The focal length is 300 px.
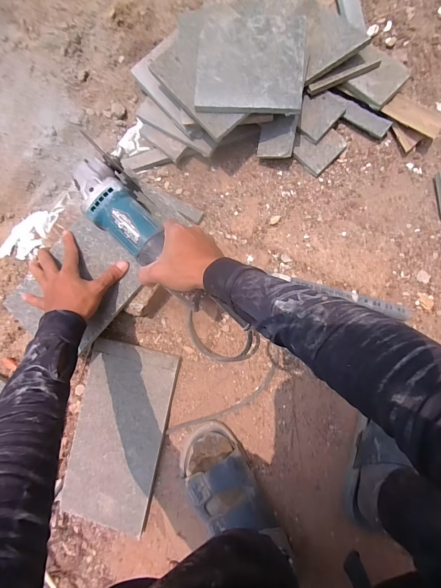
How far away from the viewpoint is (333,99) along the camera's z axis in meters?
0.48

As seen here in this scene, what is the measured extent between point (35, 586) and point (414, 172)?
2.187 ft

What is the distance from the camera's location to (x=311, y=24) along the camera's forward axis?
0.45 metres

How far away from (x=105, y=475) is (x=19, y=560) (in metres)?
0.31

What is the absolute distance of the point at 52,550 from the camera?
1.790ft

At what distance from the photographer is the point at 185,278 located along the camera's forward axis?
1.095ft

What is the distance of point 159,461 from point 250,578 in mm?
287

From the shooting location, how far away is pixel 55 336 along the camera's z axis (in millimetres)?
353

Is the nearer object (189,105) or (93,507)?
(189,105)

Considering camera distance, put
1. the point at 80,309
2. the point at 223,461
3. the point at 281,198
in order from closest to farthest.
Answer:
the point at 80,309 < the point at 223,461 < the point at 281,198

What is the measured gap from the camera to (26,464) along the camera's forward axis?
0.26 metres

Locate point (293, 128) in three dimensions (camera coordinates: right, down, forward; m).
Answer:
(0.111, -0.252, 0.462)

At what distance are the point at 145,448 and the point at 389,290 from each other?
47.1 cm

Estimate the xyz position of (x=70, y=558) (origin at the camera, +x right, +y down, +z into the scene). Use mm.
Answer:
(-270, 475, 545)

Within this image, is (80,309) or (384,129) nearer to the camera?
(80,309)

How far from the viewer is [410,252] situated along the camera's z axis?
479mm

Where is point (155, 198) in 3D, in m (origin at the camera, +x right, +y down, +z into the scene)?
(-0.100, -0.145, 0.465)

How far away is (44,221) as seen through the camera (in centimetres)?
51.4

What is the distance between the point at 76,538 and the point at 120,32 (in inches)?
34.99

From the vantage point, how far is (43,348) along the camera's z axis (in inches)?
13.38

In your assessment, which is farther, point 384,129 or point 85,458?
point 85,458

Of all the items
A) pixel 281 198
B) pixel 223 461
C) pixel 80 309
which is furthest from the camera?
pixel 281 198

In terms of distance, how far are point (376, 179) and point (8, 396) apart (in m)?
0.58
